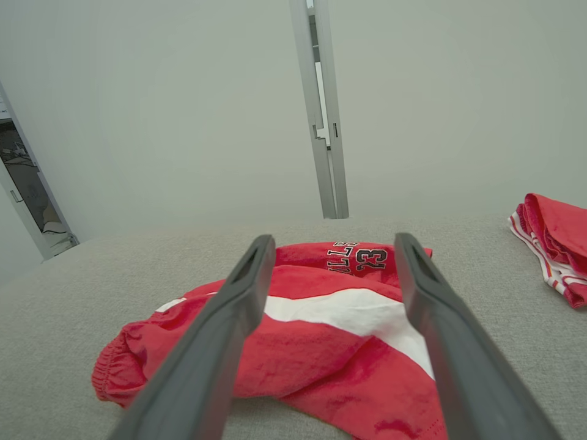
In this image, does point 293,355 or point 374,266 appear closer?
point 293,355

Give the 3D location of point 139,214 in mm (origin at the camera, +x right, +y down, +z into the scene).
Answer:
(-523, -20, 1084)

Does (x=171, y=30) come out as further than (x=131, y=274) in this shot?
Yes

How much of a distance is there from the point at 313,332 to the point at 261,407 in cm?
7.8

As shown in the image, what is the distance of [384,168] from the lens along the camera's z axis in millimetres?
772

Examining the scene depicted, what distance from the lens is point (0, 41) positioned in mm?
943

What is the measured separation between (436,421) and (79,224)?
1347mm

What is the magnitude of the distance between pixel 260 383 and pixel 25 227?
103.6cm

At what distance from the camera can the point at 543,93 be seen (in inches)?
23.58

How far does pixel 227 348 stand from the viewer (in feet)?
0.238

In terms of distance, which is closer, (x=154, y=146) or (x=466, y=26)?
(x=466, y=26)

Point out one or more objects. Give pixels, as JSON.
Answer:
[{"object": "doorway", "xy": [8, 153]}]

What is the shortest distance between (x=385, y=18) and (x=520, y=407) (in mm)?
771

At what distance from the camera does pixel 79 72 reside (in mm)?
912

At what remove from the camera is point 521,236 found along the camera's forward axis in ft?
1.228

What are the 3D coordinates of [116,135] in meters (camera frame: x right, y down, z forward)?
(-0.540, -0.260, 0.970)

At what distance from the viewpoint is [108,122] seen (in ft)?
3.138

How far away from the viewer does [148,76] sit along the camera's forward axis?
0.855 meters
